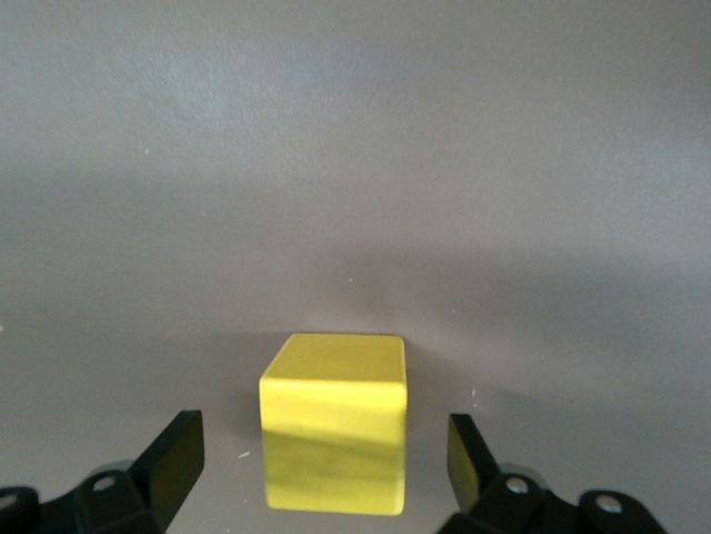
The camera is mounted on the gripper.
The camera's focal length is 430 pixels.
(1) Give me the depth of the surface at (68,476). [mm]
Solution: 213mm
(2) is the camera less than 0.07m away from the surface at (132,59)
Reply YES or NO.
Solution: NO
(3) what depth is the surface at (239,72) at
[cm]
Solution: 17.1cm
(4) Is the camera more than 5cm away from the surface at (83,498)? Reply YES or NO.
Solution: YES
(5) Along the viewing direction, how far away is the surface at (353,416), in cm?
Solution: 14.0cm
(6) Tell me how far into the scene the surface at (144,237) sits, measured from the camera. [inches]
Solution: 7.3in
